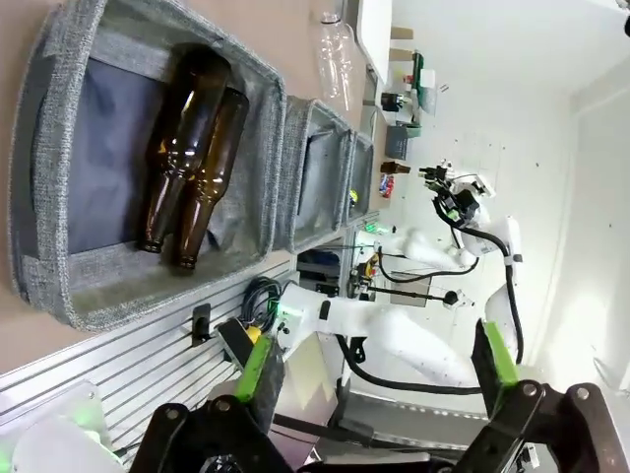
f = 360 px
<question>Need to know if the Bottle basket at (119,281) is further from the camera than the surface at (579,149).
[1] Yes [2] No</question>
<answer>[2] No</answer>
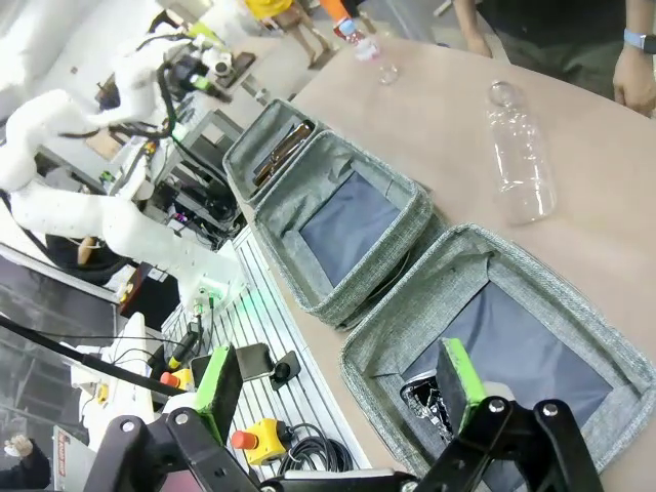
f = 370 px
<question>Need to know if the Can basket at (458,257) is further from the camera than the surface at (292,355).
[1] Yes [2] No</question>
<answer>[2] No</answer>
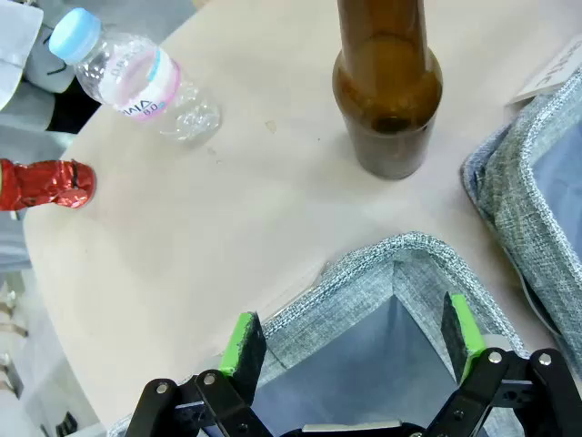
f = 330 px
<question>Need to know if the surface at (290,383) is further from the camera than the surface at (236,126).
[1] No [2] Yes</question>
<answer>[1] No</answer>
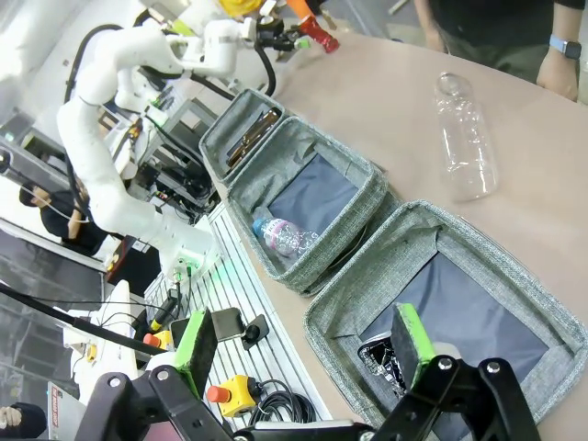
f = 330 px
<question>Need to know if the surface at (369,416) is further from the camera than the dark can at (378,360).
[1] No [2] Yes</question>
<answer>[1] No</answer>
